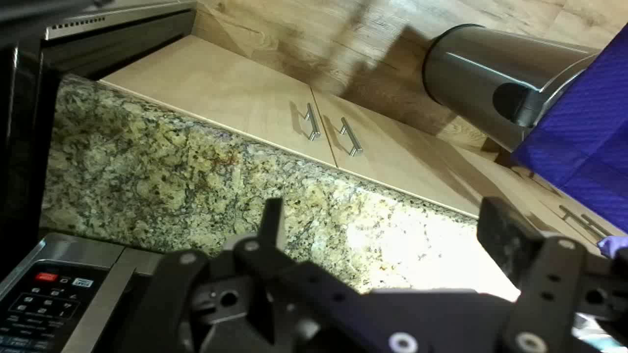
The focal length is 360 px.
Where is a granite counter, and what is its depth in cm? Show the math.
Position in the image: (206, 166)
Edges: (50, 149), (471, 245)
Span in pixels = √((471 - 50)² + (245 - 149)²) = 432 px
Actual span ≈ 65.3 cm
Distance from the camera = focal length · actual span / span in pixels = 360 · 65.3 / 432 = 54.4 cm
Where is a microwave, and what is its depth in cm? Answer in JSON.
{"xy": [89, 252], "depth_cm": 48.7}
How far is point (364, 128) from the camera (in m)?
0.985
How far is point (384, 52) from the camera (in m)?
1.297
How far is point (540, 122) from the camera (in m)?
0.773
